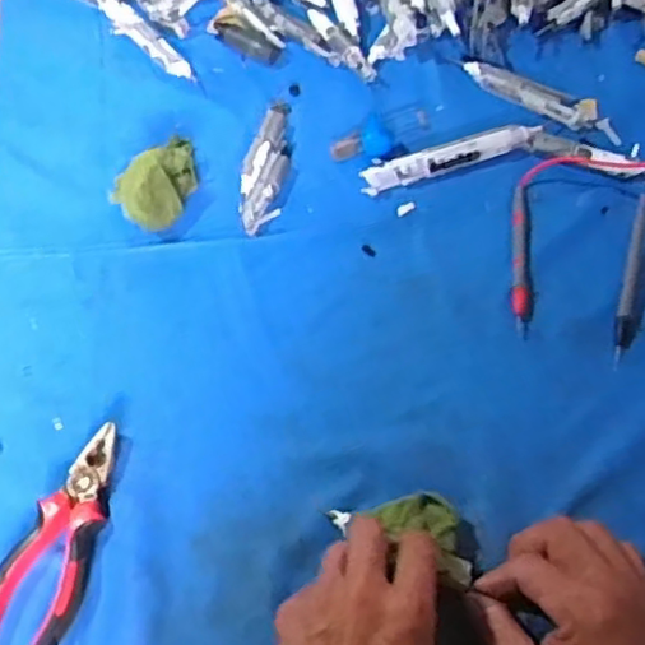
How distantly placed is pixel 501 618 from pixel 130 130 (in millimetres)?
512

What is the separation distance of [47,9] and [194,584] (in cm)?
61.9

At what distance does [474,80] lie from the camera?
748mm

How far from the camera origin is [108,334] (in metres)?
0.632

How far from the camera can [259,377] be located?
0.599 m

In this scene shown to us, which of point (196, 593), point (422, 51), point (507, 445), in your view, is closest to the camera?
point (196, 593)

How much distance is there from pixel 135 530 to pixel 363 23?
524 mm

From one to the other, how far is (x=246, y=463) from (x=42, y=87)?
443 mm

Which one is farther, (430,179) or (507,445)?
(430,179)

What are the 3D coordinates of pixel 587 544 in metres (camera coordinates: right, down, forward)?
(0.150, 0.126, 0.480)

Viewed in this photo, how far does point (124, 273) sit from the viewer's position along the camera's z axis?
662mm

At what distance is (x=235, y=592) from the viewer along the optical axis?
1.711 feet

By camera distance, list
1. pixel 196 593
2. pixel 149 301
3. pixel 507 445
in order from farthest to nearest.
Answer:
pixel 149 301 > pixel 507 445 > pixel 196 593

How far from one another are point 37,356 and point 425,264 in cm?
30.4

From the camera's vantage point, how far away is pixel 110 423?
57.0 centimetres

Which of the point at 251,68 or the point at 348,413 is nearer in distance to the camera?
the point at 348,413

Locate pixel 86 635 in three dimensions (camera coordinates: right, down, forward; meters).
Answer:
(-0.144, 0.191, 0.506)

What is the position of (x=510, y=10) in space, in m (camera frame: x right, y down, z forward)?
(0.172, -0.285, 0.762)

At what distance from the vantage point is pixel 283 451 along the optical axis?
0.563m

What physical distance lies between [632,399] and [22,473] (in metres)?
0.421

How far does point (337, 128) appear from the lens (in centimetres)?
73.0

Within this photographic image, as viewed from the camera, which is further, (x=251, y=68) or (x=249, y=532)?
(x=251, y=68)

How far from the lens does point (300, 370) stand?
0.600 metres
